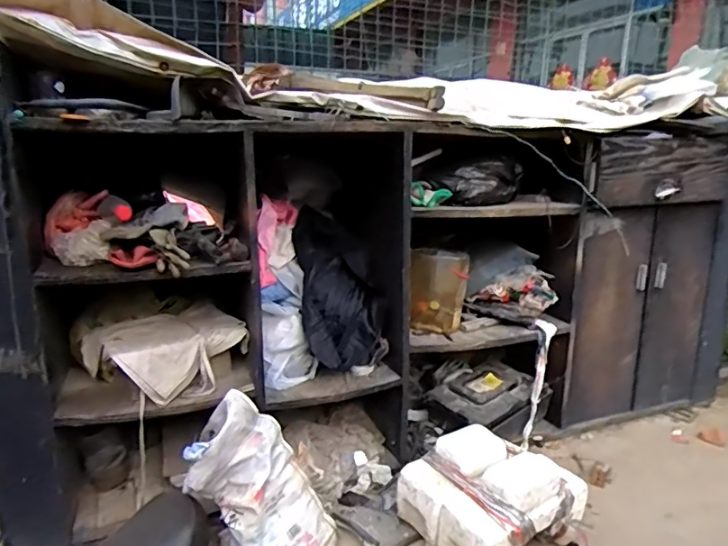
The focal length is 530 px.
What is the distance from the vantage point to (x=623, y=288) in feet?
4.76

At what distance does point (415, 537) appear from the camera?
3.695 feet

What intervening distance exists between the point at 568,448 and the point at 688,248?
2.124 ft

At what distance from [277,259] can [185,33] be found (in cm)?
73.4

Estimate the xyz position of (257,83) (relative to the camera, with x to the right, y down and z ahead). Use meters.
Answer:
(-0.243, -0.430, 1.196)

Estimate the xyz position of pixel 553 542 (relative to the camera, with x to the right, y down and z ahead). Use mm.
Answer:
(391, 558, 1101)

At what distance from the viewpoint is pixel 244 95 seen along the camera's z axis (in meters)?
1.04

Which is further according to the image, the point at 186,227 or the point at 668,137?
the point at 668,137

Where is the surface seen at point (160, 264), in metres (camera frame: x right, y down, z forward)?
(-0.396, -0.016, 1.016)

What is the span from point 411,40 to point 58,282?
4.376 ft

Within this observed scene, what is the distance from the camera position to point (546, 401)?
1474 millimetres

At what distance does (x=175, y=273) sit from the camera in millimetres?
1002

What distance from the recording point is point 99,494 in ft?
3.83

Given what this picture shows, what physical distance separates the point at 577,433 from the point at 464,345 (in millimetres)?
491

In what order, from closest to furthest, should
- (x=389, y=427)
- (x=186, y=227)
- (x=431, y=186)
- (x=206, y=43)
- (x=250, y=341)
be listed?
(x=186, y=227) → (x=250, y=341) → (x=431, y=186) → (x=389, y=427) → (x=206, y=43)

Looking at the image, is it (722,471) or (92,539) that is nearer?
(92,539)

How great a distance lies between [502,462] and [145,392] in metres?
0.74

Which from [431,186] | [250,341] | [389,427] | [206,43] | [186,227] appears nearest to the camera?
[186,227]

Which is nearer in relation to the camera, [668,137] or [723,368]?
[668,137]

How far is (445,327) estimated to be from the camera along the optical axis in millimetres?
1363

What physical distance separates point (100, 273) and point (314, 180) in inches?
23.06

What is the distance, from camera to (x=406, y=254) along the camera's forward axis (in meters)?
1.23

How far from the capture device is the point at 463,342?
1314 millimetres
